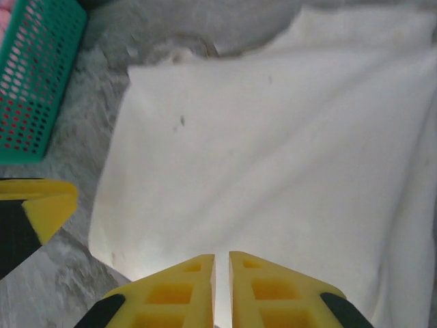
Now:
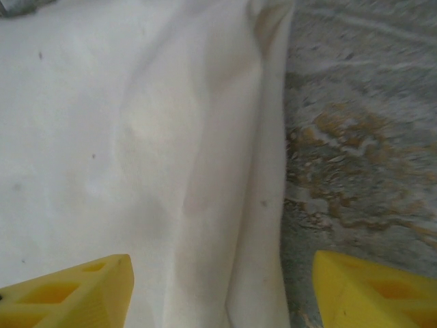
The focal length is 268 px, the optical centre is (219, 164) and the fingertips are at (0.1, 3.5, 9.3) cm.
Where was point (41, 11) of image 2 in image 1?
[248, 58]
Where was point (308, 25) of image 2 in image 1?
out of view
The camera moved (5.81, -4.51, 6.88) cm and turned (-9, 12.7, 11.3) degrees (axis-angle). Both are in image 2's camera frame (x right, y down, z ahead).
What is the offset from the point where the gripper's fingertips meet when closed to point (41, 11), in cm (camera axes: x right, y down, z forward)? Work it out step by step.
In image 1: (248, 58)
Lens distortion: small
Without the rotation = (248, 58) rotated by (9, -12.7, -11.3) degrees = (161, 6)
Disparity in x = 161 - 41 = 120 px
Pixels from centre = 161 - 219 = -58 px
Depth = (focal length × move right - pixels from centre × move ahead) / disparity = (268 × 5.81 - (-58) × 6.88) / 120 = (1557.08 - (-399.04)) / 120 = 1956.12 / 120 = 16.3 cm
Right of the camera ≈ -11.0 cm
Down from the camera ≈ -9.4 cm
Offset = (right, down, depth) - fingertips = (-11.0, -9.4, 16.3) - (0.1, 3.5, 9.3) = (-11.1, -12.9, 7.0) cm
Would closing now pinch that exact spot? no
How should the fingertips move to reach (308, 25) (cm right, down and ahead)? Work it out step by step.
In image 1: out of view, so can't triangulate
Depth ≈ 10.6 cm
Right of the camera = (x - centre x) × depth / focal length = (308 - 219) × 10.6 / 268 = 3.5 cm
Down from the camera = (y - centre y) × depth / focal length = (25 - 164) × 10.6 / 268 = -5.5 cm
Offset = (right, down, depth) - fingertips = (3.5, -5.5, 10.6) - (0.1, 3.5, 9.3) = (3.4, -9.0, 1.3) cm
Would closing now pinch that exact spot? no
